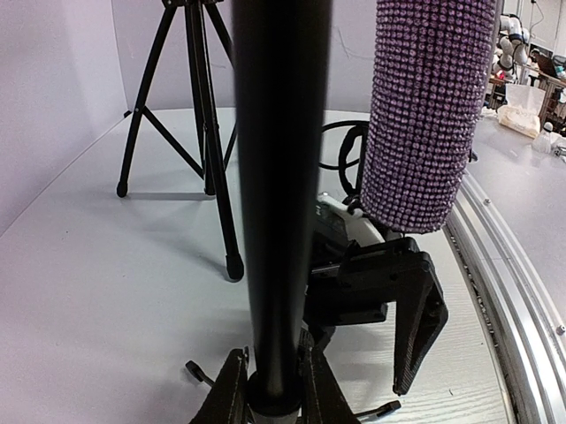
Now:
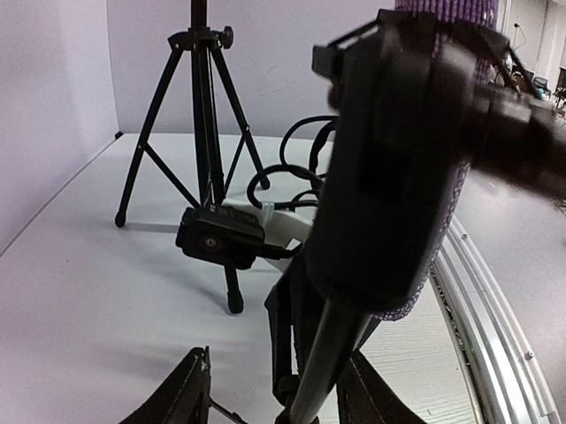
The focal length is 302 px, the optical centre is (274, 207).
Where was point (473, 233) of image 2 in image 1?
[495, 199]
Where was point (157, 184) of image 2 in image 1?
[163, 155]
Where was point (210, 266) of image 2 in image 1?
[208, 230]
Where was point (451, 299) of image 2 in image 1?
[475, 267]
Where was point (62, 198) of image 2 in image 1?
[67, 174]
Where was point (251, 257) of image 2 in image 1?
moved
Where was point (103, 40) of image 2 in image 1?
[107, 20]
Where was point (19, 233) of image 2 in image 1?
[23, 211]
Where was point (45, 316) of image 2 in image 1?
[40, 287]
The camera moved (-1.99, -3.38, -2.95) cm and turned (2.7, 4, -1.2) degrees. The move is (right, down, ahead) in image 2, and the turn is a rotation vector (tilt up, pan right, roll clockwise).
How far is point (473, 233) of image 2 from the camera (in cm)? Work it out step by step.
Same point in image 1: (495, 199)
Lens distortion: too large to triangulate
Depth ≈ 47.6 cm
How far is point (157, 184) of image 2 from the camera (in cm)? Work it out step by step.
Same point in image 1: (163, 155)
Lens distortion: too large to triangulate
Depth ≈ 57.8 cm
